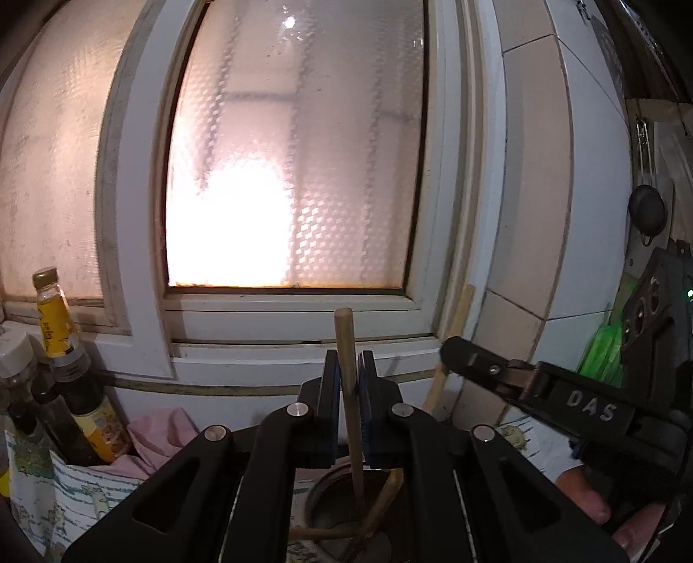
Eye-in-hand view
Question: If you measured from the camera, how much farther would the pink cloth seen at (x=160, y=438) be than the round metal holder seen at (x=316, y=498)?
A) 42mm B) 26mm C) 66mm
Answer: C)

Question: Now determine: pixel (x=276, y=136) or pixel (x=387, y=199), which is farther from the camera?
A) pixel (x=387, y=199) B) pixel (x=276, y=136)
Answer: A)

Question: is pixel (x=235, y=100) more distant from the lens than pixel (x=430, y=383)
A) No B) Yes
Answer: A)

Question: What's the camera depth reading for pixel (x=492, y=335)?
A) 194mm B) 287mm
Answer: B)

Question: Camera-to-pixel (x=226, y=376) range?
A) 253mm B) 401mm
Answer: A)

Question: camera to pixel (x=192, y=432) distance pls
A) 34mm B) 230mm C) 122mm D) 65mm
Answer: B)

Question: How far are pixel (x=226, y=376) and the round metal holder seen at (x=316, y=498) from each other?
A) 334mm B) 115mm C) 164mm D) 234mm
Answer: C)

